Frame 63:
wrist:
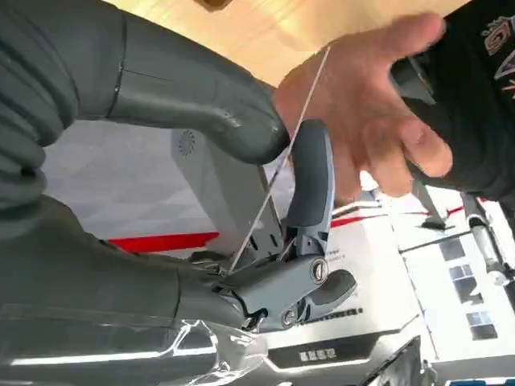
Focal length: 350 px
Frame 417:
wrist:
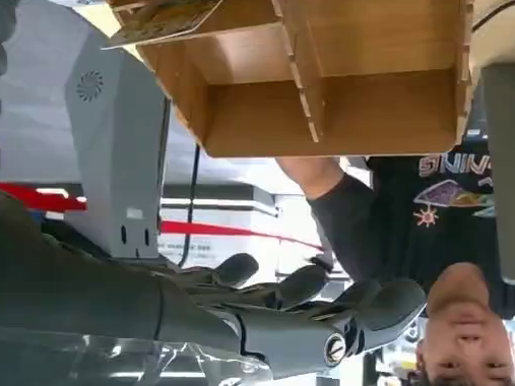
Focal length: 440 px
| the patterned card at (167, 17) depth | 0.23 meters. |
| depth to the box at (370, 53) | 0.30 meters. |
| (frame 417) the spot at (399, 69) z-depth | 0.31 meters. |
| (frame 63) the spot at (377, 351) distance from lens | 4.93 meters. |
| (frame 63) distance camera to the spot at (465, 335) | 4.83 meters. |
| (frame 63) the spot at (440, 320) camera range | 5.07 meters. |
